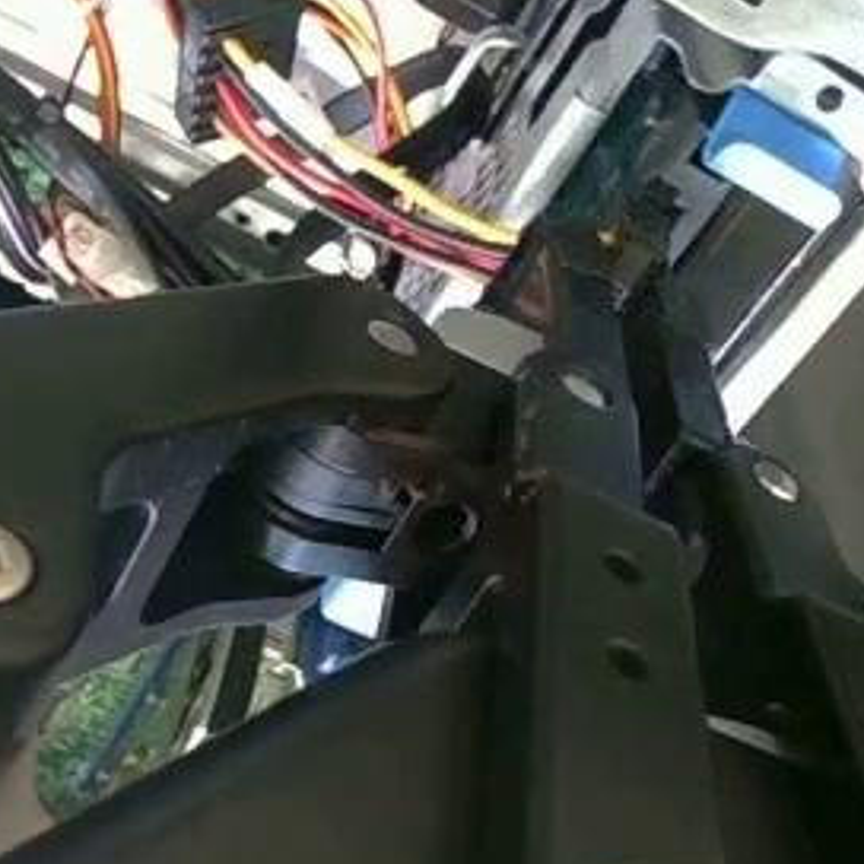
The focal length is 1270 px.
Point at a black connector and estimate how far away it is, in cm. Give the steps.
Location: (255, 11)
Endpoints: (179, 42), (296, 31)
Size in the image = √((296 - 179)² + (42 - 31)²) = 118 px
Real size ≈ 1.5 cm
Distance from the camera = focal length × real size / size in the image = 1270 × 1.5 / 118 = 16.1 cm
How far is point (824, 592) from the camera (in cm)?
11.1
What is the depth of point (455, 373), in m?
0.117
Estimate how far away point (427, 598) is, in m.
0.110
